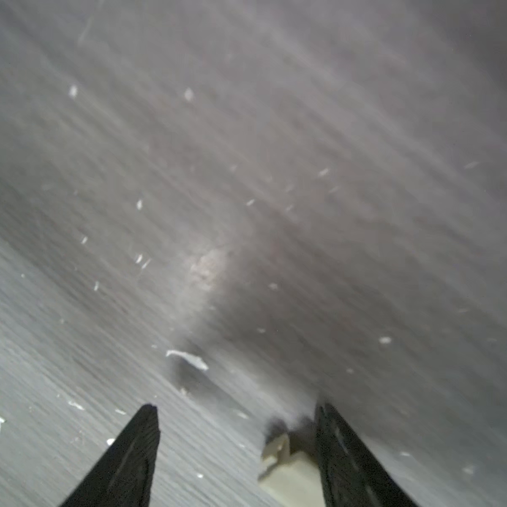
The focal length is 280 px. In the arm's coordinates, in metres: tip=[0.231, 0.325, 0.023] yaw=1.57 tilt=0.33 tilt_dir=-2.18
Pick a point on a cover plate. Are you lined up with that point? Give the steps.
Cover plate: at (283, 461)
Going straight down, the gripper lands at: (241, 398)
Error right in the image: about 0.016 m
Error up in the image: about -0.019 m
Image right, in the arm's axes = (cos(yaw), sin(yaw)) = (cos(1.57), sin(1.57)) = (0.001, 1.000)
Image up, in the arm's axes = (-sin(yaw), cos(yaw)) = (-1.000, 0.001)
Move = error right * image right + error up * image up = 0.016 * (0.001, 1.000) + (-0.019) * (-1.000, 0.001) = (0.019, 0.016) m
New position = tip + move = (0.231, 0.325) + (0.019, 0.016) = (0.250, 0.341) m
Length of the move = sqrt(0.019^2 + 0.016^2) = 0.025 m
Lined up (within 0.02 m)? 0.025 >= 0.02, so no
